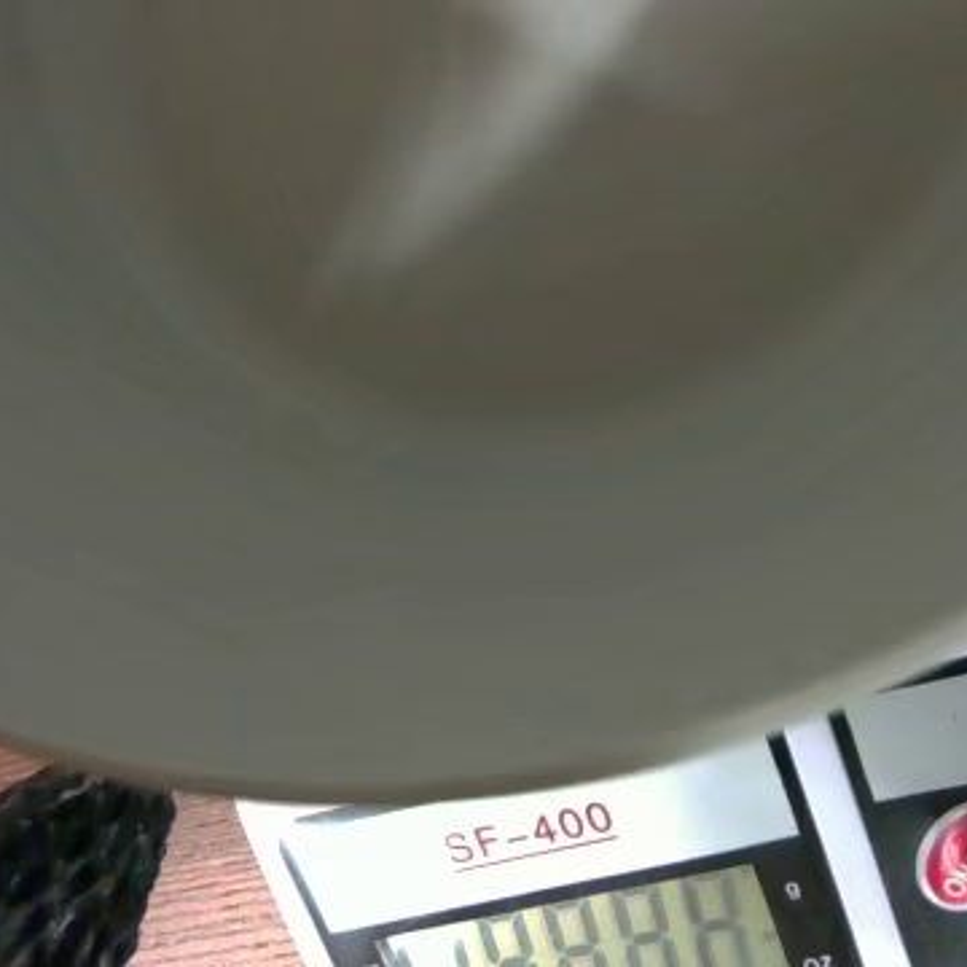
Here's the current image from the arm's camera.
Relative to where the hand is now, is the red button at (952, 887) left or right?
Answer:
Right
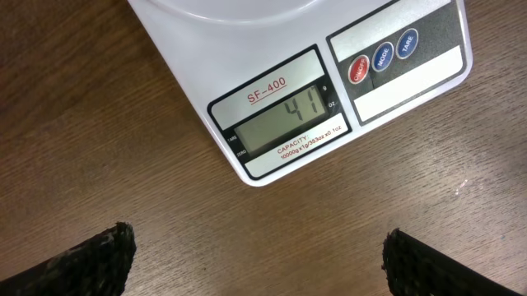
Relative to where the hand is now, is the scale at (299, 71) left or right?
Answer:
Right
